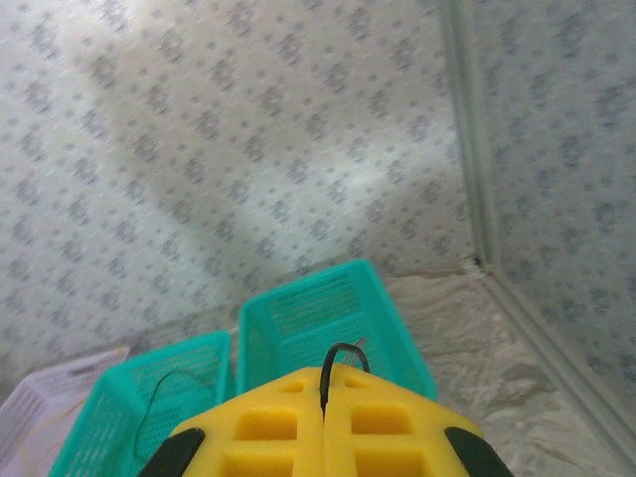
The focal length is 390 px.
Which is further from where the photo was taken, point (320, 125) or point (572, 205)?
point (320, 125)

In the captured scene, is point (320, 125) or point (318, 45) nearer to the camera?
point (318, 45)

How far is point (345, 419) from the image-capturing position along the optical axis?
2.65 inches

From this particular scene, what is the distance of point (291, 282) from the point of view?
824mm

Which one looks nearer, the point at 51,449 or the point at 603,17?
the point at 603,17

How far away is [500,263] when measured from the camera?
0.80m

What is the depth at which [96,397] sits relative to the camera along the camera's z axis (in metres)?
0.66

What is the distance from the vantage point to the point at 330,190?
0.73 metres

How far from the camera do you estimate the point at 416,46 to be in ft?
2.07

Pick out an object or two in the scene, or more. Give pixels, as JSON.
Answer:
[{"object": "thin black wire", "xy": [338, 347]}]

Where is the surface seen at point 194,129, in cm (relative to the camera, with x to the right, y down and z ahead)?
(-21.3, -18.6, 65.8)

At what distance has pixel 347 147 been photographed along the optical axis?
700 millimetres

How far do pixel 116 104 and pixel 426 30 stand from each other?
20.37 inches

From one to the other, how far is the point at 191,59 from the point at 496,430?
69.6cm

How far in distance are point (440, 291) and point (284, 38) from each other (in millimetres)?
530

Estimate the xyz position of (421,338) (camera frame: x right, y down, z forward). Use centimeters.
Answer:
(17.7, 17.2, 67.1)

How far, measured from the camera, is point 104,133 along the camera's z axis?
2.120 ft

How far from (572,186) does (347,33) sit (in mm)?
400
